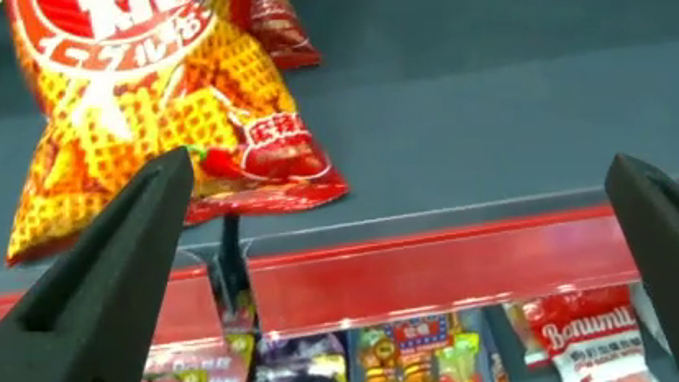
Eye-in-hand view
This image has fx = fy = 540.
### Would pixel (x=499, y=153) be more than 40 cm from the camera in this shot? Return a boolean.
false

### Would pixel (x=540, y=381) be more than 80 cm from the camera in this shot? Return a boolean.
false

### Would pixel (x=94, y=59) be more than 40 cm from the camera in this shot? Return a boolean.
false

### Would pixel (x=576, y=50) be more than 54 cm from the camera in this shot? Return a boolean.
false

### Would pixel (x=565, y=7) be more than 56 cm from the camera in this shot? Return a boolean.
false

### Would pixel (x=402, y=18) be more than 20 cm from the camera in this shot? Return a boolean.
true

